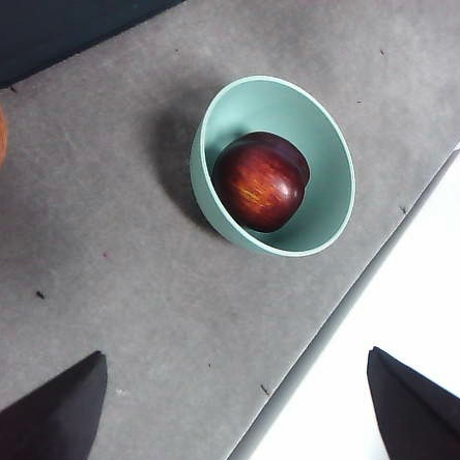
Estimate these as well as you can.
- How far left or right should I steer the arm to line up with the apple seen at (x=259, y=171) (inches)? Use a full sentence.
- To be in line with the apple seen at (x=259, y=171), the fingertips should slide 0.5 in right.
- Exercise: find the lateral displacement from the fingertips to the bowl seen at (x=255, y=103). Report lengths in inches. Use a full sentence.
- I need to move sideways to line up with the bowl seen at (x=255, y=103), and the move is 0.4 in right.
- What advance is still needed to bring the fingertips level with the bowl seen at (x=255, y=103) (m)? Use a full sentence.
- The fingertips would draw level with the bowl seen at (x=255, y=103) after a forward move of 0.240 m.
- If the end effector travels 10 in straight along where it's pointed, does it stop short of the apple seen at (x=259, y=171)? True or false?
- False.
